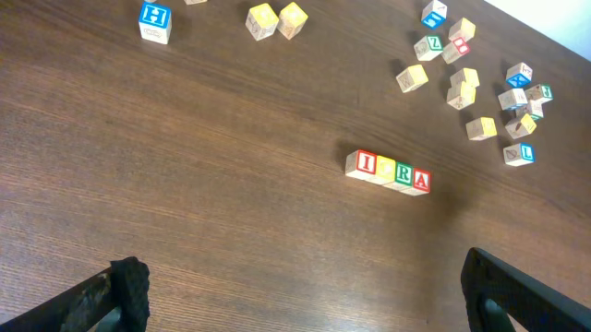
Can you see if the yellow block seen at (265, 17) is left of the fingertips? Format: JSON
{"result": true}
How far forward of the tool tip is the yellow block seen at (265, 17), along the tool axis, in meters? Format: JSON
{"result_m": 0.372}
